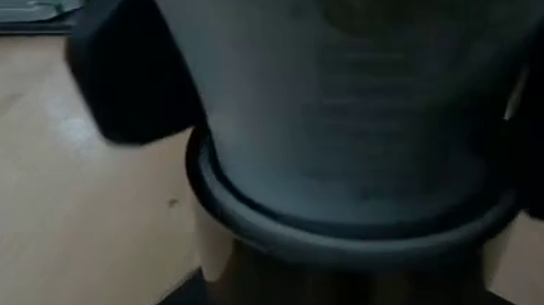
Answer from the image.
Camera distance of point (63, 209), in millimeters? 174
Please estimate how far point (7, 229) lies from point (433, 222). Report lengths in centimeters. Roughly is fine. 16
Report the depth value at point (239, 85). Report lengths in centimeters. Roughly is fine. 5
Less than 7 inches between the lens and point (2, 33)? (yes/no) no
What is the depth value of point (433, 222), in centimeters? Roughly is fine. 5
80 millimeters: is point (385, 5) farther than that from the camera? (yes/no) no
